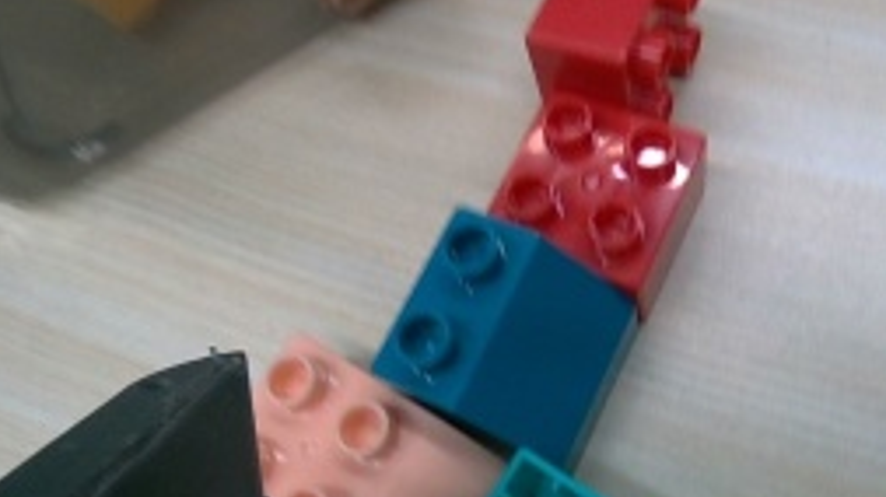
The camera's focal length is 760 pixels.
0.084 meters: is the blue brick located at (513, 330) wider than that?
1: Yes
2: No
2: No
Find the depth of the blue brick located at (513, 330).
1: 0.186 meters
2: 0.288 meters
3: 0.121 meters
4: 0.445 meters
3: 0.121 meters
